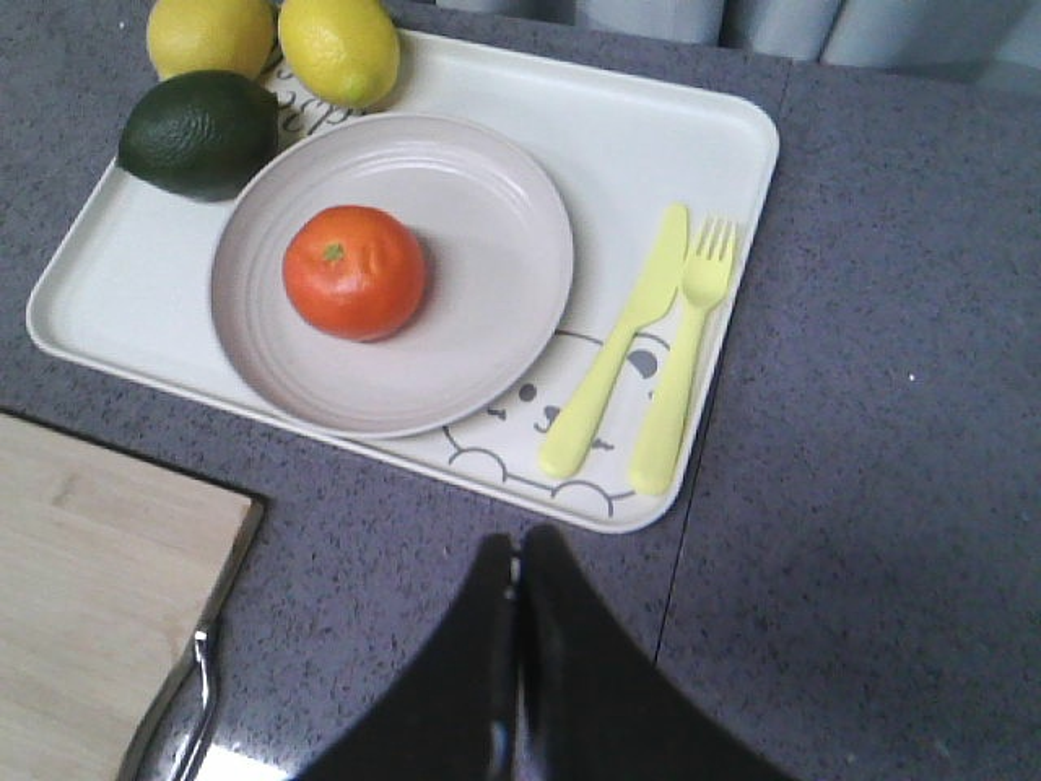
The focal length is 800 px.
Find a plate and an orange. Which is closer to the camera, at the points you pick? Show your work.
Plate: pixel (482, 207), depth: about 46.6 cm
Orange: pixel (352, 264), depth: about 38.9 cm
Compare the depths: 38.9 < 46.6
Answer: orange
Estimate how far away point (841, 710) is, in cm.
35.3
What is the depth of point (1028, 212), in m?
0.43
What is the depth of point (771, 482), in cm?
39.3
